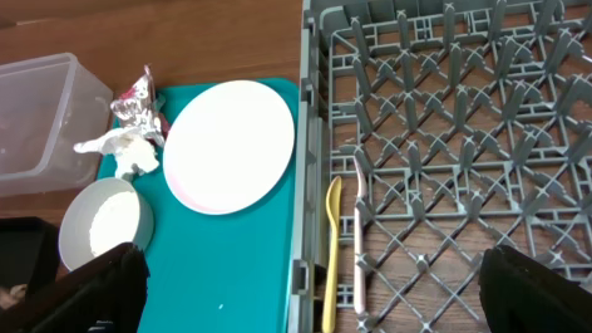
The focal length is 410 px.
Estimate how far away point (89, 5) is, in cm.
77.1
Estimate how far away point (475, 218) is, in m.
0.417
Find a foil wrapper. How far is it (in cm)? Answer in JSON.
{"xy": [136, 106], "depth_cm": 57.9}
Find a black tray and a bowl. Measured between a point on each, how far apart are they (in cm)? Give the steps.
Black tray: at (3, 248), depth ≈ 58.4 cm
Bowl: at (133, 230), depth ≈ 52.1 cm
Offset in the image plane ≈ 22.3 cm
Depth offset = 58.4 - 52.1 = 6.3 cm
Total distance = √(offset in the image plane² + depth offset²) = √(22.3² + 6.3²) = 23.2 cm
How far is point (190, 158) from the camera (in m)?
0.552
